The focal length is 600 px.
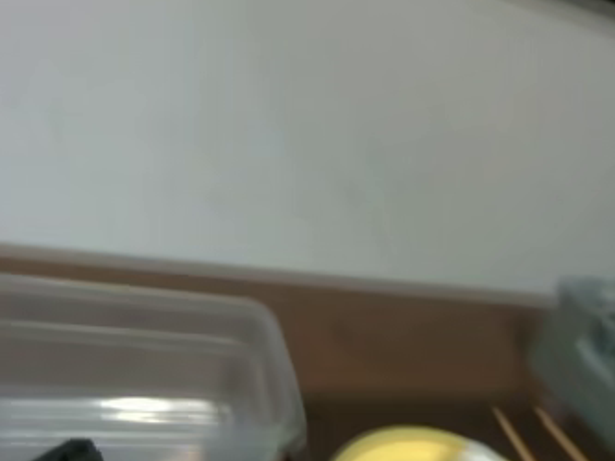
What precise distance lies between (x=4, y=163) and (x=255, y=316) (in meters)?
0.312

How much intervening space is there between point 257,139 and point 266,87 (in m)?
0.053

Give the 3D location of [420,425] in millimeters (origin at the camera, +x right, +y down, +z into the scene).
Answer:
(96, 166, 498)

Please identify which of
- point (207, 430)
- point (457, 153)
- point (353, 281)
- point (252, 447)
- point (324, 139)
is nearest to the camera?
point (252, 447)

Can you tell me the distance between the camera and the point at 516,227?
2.438 feet

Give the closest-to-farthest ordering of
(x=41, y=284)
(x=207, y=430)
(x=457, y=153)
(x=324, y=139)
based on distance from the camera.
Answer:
(x=41, y=284), (x=207, y=430), (x=324, y=139), (x=457, y=153)

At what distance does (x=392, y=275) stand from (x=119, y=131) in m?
0.349

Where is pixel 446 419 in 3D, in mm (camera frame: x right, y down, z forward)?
(123, 167, 514)

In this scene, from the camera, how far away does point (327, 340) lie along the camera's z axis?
0.594 m

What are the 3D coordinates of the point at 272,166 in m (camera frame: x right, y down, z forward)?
(-0.034, -0.066, 0.635)

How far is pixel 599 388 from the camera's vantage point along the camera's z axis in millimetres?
538

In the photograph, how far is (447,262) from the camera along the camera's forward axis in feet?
2.439

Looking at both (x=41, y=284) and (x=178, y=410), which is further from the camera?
(x=178, y=410)

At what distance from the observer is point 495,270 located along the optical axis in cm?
76.6

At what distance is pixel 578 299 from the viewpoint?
22.95 inches

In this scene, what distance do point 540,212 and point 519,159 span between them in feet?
0.287

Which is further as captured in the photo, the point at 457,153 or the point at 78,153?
the point at 457,153

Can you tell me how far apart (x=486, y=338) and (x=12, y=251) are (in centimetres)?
50.4

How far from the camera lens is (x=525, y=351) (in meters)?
0.667

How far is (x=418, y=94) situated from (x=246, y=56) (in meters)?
0.184

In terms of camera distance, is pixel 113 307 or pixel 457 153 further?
pixel 457 153

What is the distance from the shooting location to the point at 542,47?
0.641 metres

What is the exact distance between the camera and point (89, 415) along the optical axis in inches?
16.79
